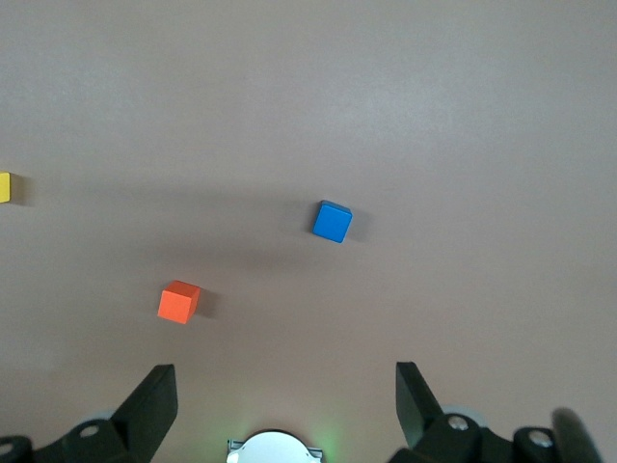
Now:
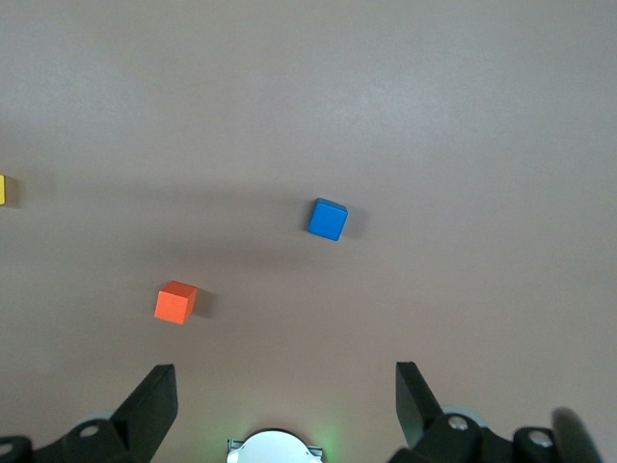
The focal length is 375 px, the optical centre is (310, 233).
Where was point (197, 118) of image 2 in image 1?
[203, 118]
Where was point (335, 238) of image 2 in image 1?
[339, 240]
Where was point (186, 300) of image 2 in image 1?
[189, 300]
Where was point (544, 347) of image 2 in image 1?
[544, 351]
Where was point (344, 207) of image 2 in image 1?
[348, 210]
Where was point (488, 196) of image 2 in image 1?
[490, 200]
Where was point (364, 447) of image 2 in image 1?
[364, 448]
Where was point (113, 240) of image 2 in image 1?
[117, 239]
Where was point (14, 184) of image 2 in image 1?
[20, 182]
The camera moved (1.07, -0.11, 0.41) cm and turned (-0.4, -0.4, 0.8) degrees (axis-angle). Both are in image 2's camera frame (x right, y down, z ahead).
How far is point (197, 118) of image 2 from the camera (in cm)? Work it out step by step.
Same point in image 1: (203, 118)
Lens distortion: small
With the camera's turn undone = (203, 118) rotated by (0.4, 0.4, -0.8) degrees = (204, 117)
Disparity in x = 204 - 197 = 7 px, too small to triangulate
Depth ≈ 59.0 cm
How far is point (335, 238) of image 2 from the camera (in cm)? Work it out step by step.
Same point in image 1: (339, 240)
Lens distortion: small
With the camera's turn undone = (339, 240) rotated by (0.4, 0.4, -0.8) degrees = (342, 237)
Disparity in x = 342 - 335 = 7 px, too small to triangulate
Depth ≈ 57.8 cm
